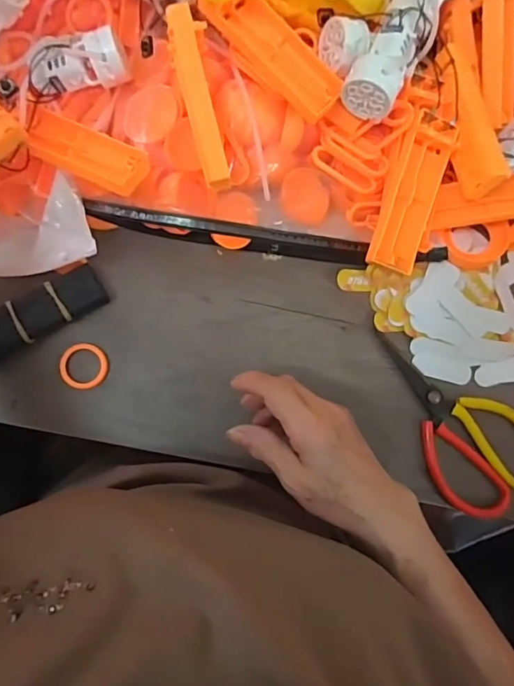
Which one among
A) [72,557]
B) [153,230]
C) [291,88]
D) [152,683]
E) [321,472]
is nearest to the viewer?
[152,683]

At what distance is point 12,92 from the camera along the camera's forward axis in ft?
1.127

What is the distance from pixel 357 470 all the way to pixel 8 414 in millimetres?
263

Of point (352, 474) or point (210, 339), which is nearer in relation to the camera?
point (352, 474)

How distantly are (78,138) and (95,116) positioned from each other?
0.033 metres

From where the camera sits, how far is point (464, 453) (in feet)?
1.326

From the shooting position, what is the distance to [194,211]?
0.377m

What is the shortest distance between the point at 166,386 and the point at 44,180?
17.7 centimetres

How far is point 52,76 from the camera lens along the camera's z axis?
13.75 inches

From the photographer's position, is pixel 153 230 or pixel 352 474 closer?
pixel 352 474

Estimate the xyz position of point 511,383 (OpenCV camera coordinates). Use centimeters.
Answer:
(21.5, 3.5, 41.5)

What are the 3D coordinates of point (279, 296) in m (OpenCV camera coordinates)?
(0.018, -0.038, 0.405)

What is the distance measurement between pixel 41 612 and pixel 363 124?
1.160ft

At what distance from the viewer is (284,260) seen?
1.341 feet

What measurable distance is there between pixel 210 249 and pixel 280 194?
71mm

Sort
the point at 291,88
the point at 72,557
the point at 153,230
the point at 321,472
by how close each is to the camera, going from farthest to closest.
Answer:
the point at 153,230 > the point at 291,88 > the point at 321,472 > the point at 72,557

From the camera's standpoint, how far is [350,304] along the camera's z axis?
0.409 metres

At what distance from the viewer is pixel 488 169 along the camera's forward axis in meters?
0.351

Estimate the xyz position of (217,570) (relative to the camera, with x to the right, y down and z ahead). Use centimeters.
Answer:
(-1.9, 11.1, 23.6)

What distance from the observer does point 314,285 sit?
40.7 centimetres

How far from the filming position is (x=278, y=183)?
15.17 inches

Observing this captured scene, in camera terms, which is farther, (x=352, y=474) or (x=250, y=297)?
(x=250, y=297)

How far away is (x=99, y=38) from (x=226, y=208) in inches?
5.50
